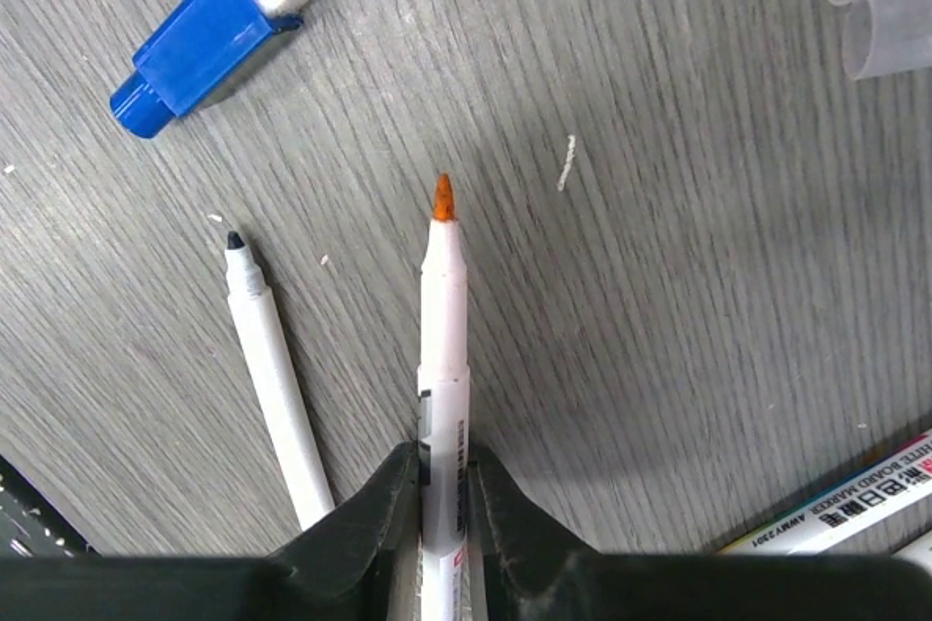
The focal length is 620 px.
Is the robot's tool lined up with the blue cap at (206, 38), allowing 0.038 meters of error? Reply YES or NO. NO
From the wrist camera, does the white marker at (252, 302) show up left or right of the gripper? Left
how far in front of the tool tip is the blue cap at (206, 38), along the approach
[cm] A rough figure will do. 2 centimeters
